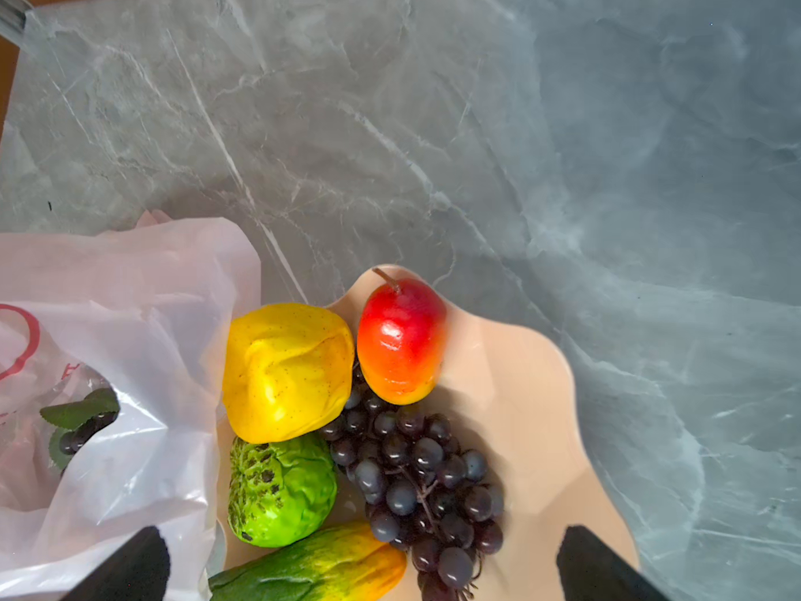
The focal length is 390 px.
Query: Right or left — which way should the gripper go to line up with the bumpy green ball?
Result: left
Query: In the camera image, which side of the peach bowl at (534, 409) is the gripper on: left or right?
Result: left
Query: Which way should the gripper move sideways to line up with the lemon, left or right?
Result: left
Query: Determine whether the gripper, moving straight ahead, would come within 0.03 m of the red-yellow fruit at (400, 340). Is it so? True or false?
Result: True
Query: In the wrist camera image, which vertical direction is the red-yellow fruit at (400, 340) from the bumpy green ball? Reply with down or up.
Result: up
